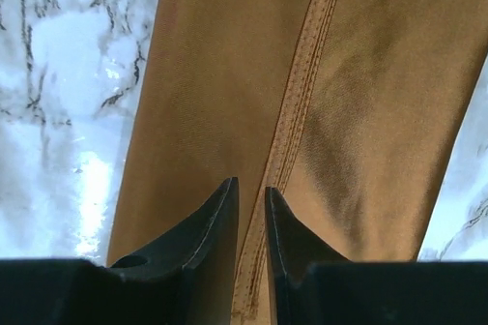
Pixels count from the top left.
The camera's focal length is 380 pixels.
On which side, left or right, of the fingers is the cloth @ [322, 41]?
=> right
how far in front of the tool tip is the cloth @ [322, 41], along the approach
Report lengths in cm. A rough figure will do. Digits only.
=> 7
